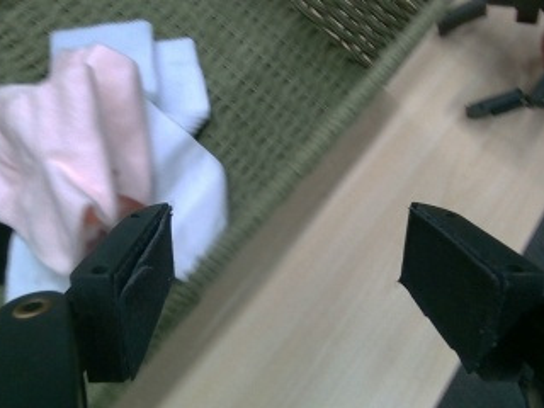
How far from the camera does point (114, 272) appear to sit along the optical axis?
6.5cm

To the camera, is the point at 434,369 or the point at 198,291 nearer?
the point at 198,291

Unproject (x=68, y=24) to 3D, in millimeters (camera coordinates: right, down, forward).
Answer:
(-148, -131, 260)

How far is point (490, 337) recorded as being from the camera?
2.85 inches

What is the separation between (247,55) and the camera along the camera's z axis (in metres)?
0.288

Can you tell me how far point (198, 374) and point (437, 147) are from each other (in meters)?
0.255

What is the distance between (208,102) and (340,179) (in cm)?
11.3

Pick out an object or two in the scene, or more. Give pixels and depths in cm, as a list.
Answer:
- white cloth (186, 182): 23.4 cm
- pink cloth (55, 160): 17.1 cm

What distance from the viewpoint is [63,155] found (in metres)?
0.174

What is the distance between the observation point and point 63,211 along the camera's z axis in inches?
6.70

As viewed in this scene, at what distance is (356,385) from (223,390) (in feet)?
0.289

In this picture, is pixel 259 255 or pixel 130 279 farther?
pixel 259 255

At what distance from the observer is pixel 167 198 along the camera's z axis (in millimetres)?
227

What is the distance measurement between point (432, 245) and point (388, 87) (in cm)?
25.9

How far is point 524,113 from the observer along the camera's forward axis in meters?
0.345

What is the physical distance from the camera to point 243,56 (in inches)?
11.30

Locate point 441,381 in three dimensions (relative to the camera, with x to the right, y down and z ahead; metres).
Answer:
(0.117, 0.123, 0.261)

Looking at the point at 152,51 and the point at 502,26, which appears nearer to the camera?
the point at 152,51
